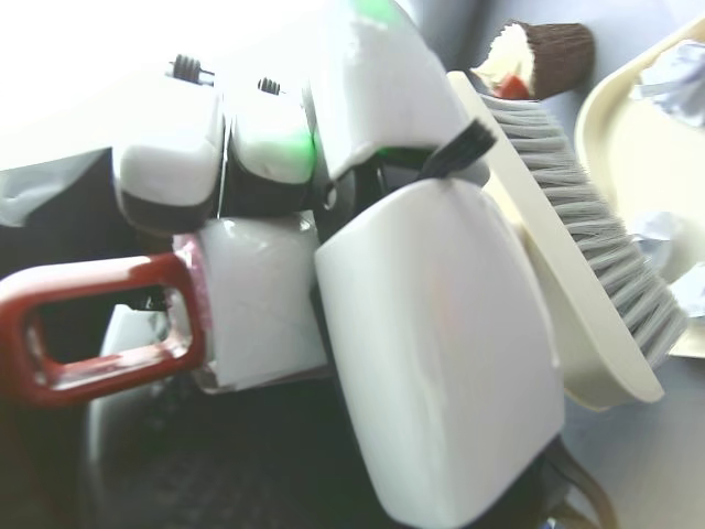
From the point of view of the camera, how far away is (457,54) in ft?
1.40

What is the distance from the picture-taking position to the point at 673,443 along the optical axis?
251 millimetres

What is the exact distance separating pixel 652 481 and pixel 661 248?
0.20m

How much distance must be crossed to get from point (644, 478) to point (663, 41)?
33.6 centimetres

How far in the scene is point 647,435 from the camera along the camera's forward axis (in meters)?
0.28

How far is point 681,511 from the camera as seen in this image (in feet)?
0.83

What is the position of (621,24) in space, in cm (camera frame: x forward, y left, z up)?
(22.2, -18.2, 17.6)

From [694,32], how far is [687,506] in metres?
0.32

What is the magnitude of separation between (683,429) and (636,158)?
199 millimetres

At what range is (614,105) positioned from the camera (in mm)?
235

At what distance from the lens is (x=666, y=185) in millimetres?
214

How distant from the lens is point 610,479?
1.100 ft

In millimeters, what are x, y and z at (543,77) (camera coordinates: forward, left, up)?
(243, -136, 148)

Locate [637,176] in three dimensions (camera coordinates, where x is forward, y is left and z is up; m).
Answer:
(0.235, -0.197, 0.075)

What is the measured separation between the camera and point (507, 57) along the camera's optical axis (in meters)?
0.25

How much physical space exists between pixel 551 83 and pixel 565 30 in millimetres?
39

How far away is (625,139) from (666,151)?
0.110 ft

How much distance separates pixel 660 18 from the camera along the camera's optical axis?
0.641 feet
